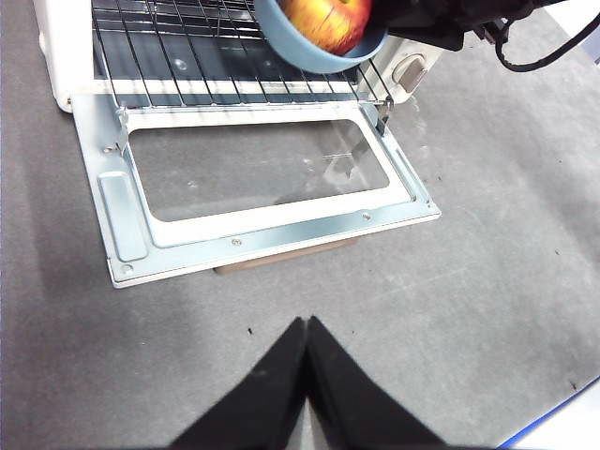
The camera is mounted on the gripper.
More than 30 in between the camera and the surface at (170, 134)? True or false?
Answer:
false
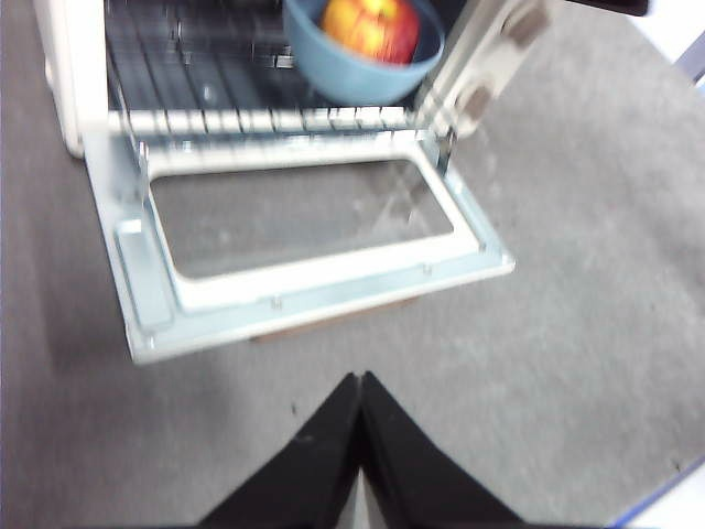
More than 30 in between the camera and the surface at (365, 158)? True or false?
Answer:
false
